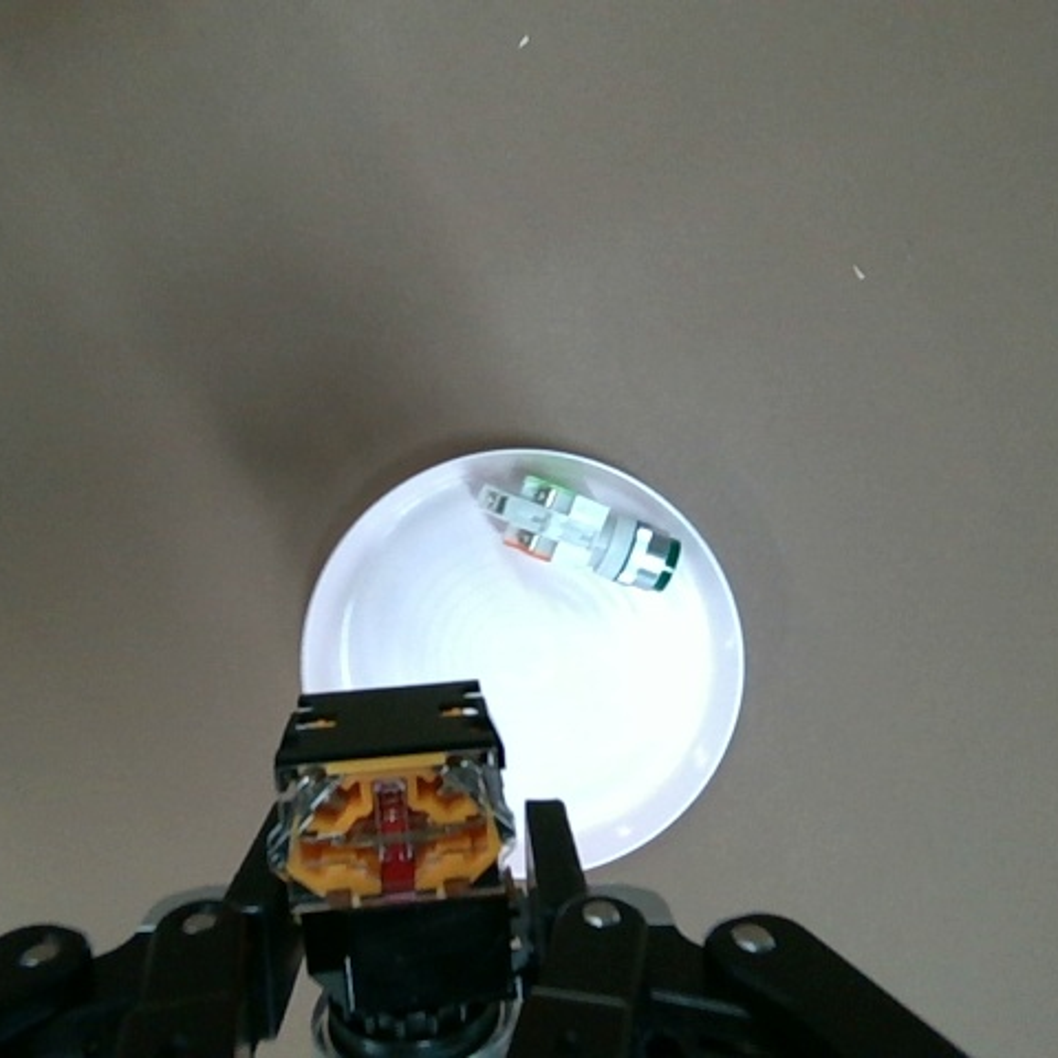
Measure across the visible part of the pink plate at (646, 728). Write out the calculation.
Actual size ≈ 18.2 cm
Edge pixels: (360, 516), (727, 744)
Size in the image = √((727 − 360)² + (744 − 516)²) = 432 px
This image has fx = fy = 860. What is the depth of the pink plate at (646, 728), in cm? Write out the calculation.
Distance from the camera = focal length × actual size / size in the image = 860 × 18.2 / 432 = 36.2 cm
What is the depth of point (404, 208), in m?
0.356
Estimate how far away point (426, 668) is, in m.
0.375
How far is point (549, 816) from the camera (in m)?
0.149
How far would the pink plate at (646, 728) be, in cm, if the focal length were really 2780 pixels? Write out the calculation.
Distance from the camera = focal length × actual size / size in the image = 2780 × 18.2 / 432 = 117.1 cm
